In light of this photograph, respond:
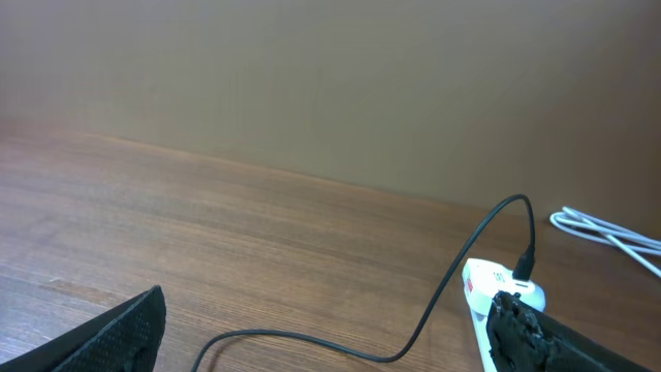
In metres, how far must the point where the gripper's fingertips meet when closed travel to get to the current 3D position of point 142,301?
0.048

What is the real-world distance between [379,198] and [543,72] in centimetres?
31.9

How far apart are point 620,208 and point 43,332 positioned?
0.800 metres

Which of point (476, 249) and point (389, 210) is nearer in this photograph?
point (476, 249)

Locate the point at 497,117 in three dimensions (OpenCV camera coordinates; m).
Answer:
(0.278, -0.111, 0.545)

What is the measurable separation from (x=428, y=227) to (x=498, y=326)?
44.8cm

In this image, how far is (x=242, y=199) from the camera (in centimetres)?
52.5

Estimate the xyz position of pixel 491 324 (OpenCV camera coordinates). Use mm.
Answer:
(46, 39, 94)

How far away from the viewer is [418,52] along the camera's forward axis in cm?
52.5

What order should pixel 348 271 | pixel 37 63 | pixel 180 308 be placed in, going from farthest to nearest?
pixel 37 63, pixel 348 271, pixel 180 308

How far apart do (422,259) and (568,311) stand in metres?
0.172

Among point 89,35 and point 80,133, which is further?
point 80,133

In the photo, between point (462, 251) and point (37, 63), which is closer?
point (462, 251)

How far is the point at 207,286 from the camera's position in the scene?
34.7 centimetres

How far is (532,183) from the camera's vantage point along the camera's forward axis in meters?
0.580

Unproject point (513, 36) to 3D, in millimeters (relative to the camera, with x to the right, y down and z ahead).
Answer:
(277, -220, 493)

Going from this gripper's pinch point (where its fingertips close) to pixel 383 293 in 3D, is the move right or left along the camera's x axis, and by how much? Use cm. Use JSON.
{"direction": "right", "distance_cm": 6.3}

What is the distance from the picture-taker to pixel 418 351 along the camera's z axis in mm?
309

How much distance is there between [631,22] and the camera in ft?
1.513

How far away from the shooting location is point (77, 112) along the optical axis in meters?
0.688

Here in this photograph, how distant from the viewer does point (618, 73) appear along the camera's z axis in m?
0.489

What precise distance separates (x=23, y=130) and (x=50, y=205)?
35.0 centimetres

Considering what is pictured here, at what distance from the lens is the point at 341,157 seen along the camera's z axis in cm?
62.5

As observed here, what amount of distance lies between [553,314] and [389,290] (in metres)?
0.189

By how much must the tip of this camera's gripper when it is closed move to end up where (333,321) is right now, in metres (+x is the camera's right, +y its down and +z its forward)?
(0.006, 0.099, 0.233)

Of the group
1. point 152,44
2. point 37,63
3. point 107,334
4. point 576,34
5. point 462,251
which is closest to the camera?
point 107,334

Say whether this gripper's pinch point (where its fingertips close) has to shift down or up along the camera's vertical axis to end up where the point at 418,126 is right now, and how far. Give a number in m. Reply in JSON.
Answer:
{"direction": "up", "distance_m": 0.135}
